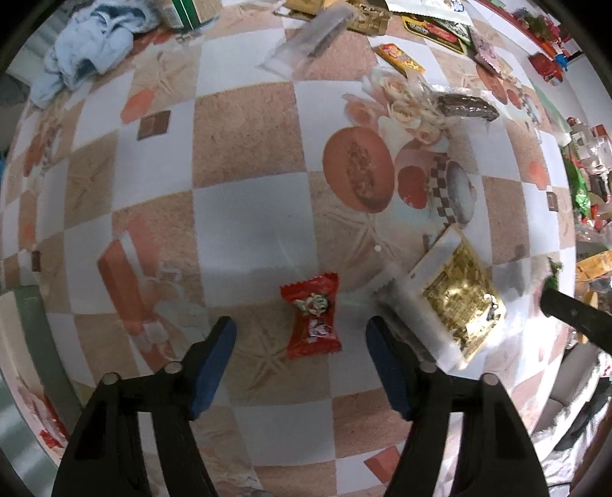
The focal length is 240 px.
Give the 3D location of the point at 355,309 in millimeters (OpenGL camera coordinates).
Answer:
(27, -25, -117)

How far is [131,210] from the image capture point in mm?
110

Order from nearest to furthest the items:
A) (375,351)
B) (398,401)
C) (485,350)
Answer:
1. (398,401)
2. (375,351)
3. (485,350)

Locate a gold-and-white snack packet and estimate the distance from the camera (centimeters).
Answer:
(454, 294), 11.9 centimeters

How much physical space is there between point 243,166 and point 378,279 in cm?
9.1

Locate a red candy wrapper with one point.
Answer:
(312,315)

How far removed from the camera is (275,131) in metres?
0.112

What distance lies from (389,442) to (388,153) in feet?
0.622

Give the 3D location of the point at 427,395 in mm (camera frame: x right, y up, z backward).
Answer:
(38, -41, -56)

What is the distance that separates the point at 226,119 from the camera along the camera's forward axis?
0.363 feet

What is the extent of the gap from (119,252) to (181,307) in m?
0.053

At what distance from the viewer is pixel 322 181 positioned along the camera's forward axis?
114 mm

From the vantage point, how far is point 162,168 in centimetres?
11.0

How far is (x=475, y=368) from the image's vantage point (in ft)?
0.399

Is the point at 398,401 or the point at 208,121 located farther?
the point at 208,121

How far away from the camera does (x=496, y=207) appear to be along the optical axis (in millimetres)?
119

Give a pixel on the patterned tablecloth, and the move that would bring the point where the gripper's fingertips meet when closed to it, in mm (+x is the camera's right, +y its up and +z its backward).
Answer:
[244,129], offset (-30, 106, 19)

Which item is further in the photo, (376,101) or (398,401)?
(376,101)

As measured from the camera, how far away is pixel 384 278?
0.384 ft

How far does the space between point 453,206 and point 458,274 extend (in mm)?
41

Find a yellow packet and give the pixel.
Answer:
(397, 57)

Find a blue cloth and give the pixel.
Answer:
(91, 46)

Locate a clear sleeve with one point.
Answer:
[314, 34]
